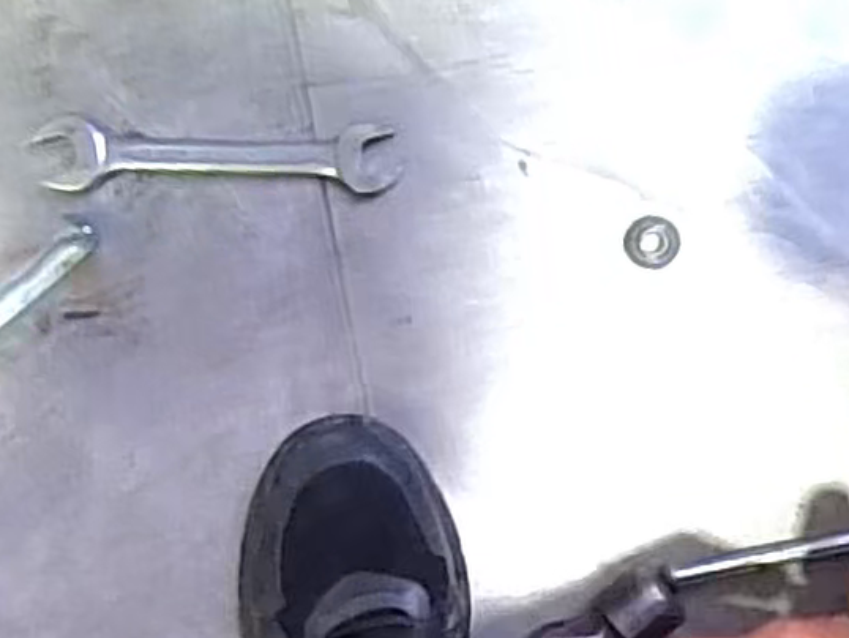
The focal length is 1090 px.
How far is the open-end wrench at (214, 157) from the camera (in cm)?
54.8
